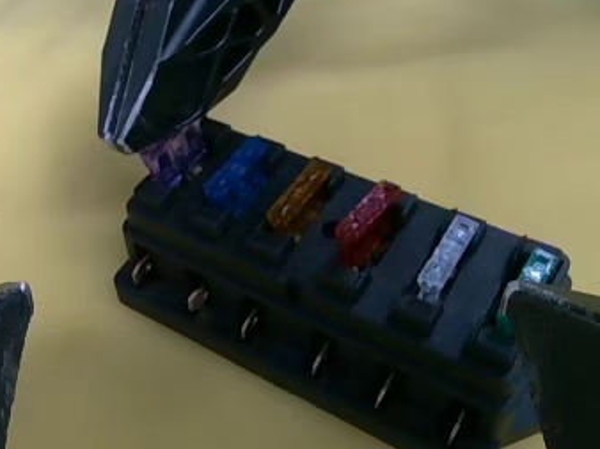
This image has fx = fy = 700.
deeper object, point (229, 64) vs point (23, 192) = point (23, 192)
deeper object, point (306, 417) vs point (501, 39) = point (501, 39)
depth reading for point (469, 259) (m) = 0.14
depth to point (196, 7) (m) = 0.14
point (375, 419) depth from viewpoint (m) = 0.15
